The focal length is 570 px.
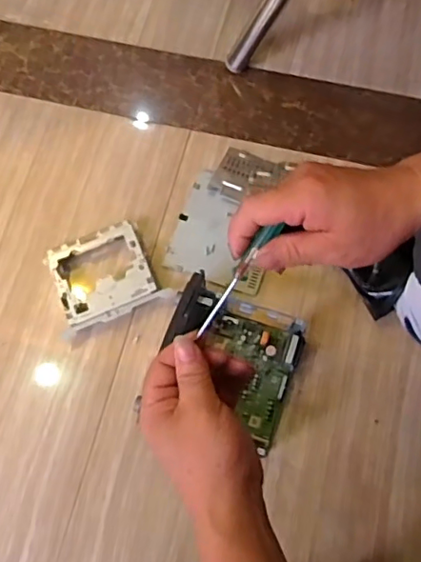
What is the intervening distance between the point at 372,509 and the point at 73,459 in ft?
1.367

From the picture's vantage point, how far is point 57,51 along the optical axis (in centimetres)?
104.9

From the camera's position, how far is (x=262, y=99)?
3.234ft

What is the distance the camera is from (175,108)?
984 millimetres

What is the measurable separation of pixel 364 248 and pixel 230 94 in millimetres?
694

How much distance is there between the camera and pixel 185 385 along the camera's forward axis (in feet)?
1.324

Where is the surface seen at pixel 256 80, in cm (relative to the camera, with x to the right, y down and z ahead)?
(8.3, -36.2, 100.2)

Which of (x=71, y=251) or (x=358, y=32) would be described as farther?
(x=358, y=32)

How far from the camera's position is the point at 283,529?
29.43 inches

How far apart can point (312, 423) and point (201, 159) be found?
46.1 cm

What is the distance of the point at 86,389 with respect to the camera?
0.852 m

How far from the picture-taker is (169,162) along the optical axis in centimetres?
95.0

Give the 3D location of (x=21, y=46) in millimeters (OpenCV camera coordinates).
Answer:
(-350, -436, 1051)

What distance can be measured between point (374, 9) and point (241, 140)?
1.222 ft

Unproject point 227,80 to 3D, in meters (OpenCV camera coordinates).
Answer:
(0.030, -0.360, 1.000)

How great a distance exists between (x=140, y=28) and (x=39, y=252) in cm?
47.8

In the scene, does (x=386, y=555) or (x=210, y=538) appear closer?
(x=210, y=538)

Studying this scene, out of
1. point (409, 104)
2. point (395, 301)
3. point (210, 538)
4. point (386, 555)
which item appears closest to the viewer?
point (210, 538)

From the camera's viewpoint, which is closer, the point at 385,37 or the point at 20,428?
the point at 20,428

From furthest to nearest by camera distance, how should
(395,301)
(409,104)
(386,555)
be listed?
(409,104)
(395,301)
(386,555)

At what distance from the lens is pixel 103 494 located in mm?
805

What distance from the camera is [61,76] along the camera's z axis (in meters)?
1.028

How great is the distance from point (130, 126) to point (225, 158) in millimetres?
175
